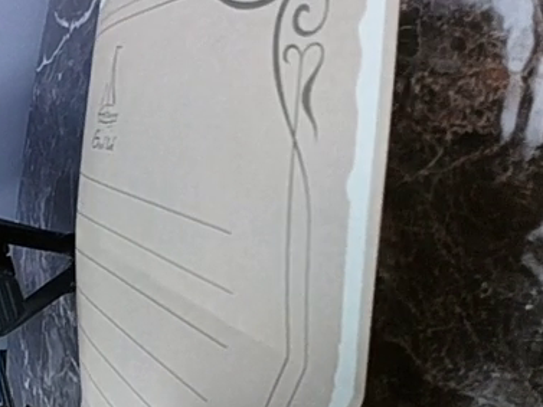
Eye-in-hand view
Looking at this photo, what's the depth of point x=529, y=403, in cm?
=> Approximately 6.8 cm.
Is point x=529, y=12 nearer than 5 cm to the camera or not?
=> nope
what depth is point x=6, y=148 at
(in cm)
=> Estimated at 48.0 cm.
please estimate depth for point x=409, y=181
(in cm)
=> Roughly 9.4 cm from the viewpoint.
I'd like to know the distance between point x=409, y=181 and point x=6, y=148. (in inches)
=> approx 19.7 in
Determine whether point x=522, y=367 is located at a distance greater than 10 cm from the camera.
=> nope
